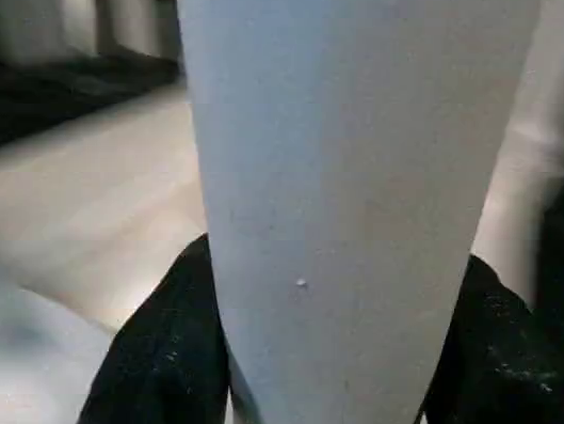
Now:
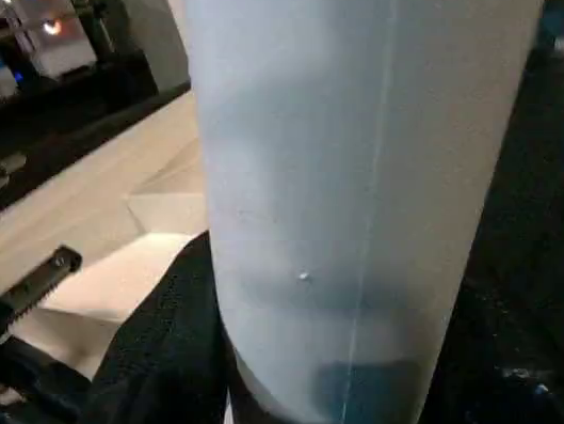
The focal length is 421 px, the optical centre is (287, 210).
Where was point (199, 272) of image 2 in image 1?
on the gripper
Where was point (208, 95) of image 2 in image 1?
moved
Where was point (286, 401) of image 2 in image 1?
moved
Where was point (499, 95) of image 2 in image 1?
moved
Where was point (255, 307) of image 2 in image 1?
moved
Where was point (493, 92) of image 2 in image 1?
moved
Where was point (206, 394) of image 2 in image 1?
on the gripper
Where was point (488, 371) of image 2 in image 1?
on the gripper
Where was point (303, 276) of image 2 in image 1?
moved
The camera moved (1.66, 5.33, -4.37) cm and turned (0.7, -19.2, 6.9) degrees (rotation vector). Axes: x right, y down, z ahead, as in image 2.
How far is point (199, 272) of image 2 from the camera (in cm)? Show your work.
Same point in image 1: it moves with the camera, so can't triangulate
Depth ≈ 7.6 cm
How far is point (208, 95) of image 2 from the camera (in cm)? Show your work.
Same point in image 1: it moved, so can't triangulate
Depth ≈ 5.3 cm
